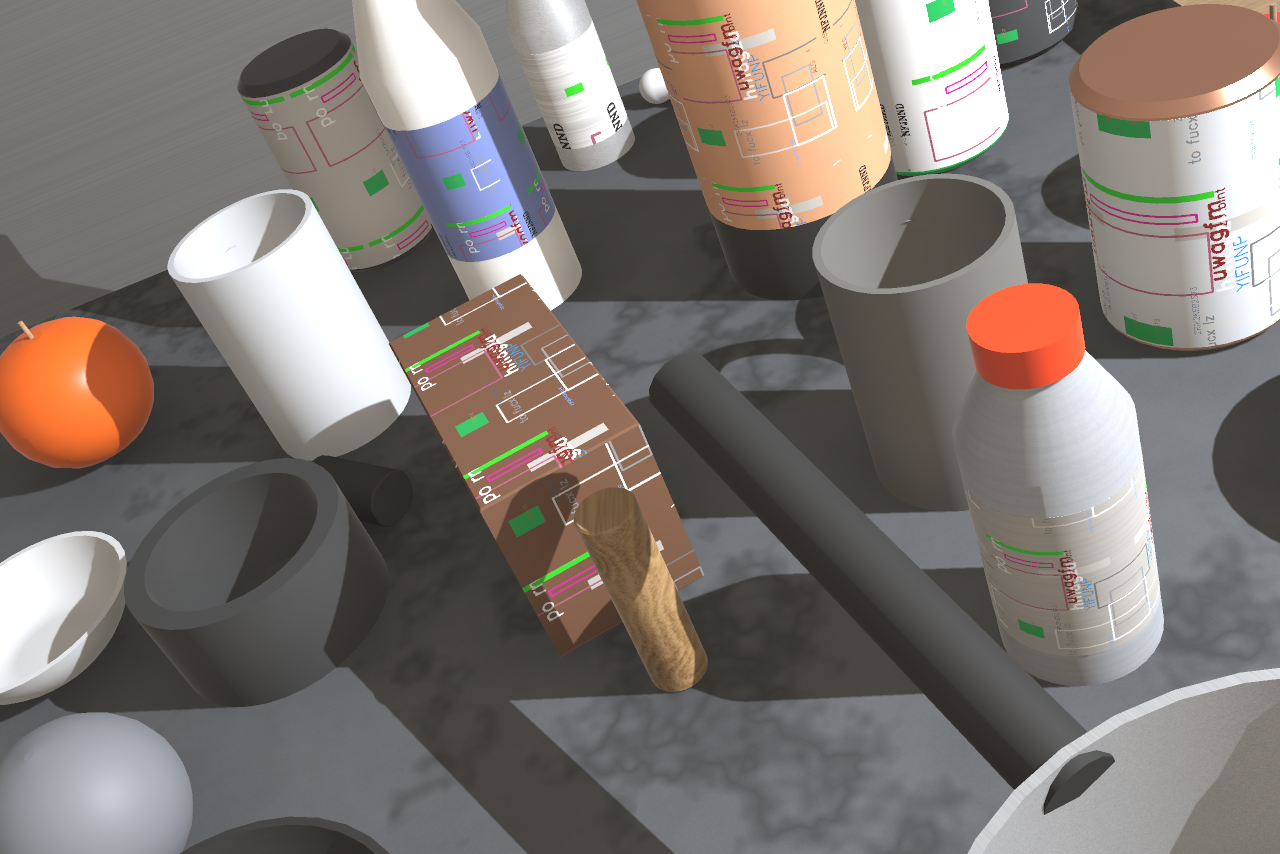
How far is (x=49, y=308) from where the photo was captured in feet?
3.590

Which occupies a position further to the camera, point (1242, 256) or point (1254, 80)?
point (1242, 256)

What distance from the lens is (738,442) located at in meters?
0.396

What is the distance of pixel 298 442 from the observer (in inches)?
26.22

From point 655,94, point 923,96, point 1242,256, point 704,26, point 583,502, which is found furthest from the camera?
point 655,94

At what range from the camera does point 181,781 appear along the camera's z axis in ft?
1.601

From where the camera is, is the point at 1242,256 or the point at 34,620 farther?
the point at 34,620

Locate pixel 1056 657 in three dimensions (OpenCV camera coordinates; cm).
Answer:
(13.0, 7.2, 43.4)

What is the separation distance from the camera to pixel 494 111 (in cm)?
64.7

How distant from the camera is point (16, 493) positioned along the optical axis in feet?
2.426

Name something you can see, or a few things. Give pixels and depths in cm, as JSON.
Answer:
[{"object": "mug", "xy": [915, 324], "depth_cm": 45.8}, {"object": "charger", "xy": [371, 489], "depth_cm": 60.2}]

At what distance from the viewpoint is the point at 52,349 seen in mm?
692

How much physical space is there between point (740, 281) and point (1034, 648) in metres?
0.275

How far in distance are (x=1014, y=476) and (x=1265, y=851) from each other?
0.114m

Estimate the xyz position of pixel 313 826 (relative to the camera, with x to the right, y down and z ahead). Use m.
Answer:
(-0.105, 0.129, 0.450)

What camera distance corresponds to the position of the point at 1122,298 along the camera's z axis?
53.5cm

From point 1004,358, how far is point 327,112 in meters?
0.470

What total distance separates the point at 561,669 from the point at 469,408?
10.3 centimetres
